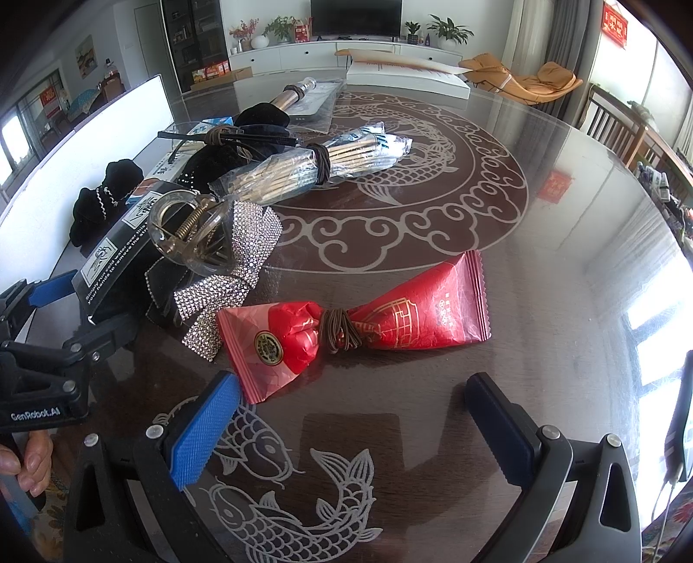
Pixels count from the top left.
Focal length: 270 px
Question: In this photo, does point <138, 346> lie less than 6.5cm from the point the shot was taken from?
Answer: Nope

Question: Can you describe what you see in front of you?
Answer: I see a glossy dark tabletop with silvery fish and cloud patterns, holding a red packet tied in the middle, a sparkly bow with a clear hair clip, a bundle of sticks in clear plastic and other small items, with a living room behind.

Question: closer to camera: the red snack packet at <360, 321> or the plastic sleeve at <307, 84>?
Answer: The red snack packet

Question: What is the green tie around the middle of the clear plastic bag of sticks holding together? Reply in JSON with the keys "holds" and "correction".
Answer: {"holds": "the clear plastic bag of thin sticks", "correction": "the tie is dark, not green"}

Question: The point at <407, 78> is how far from the red snack packet at <360, 321>, in centimeters?
Answer: 43.2cm

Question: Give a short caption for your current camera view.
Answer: Gripper over a cluttered, fish-patterned table

Question: Are the camera and the point at <407, 78> more than 73cm apart?
Answer: Nope

